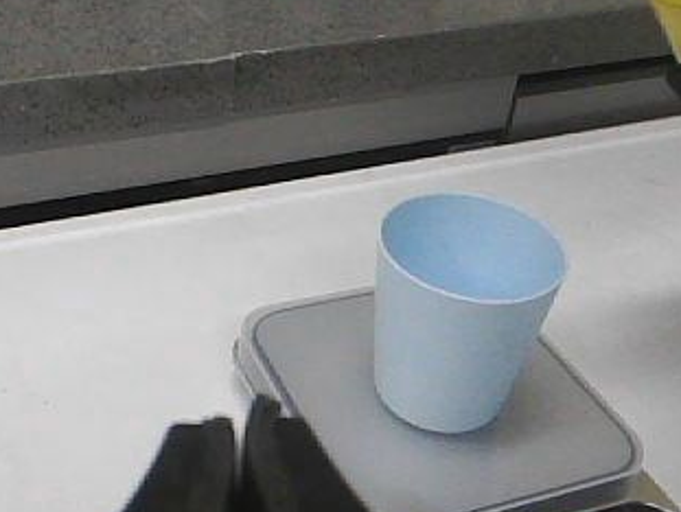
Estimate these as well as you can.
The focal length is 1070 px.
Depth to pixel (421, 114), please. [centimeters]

71.9

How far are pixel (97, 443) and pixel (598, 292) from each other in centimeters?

30.0

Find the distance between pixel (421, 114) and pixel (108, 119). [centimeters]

22.5

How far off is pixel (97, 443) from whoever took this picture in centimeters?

48.5

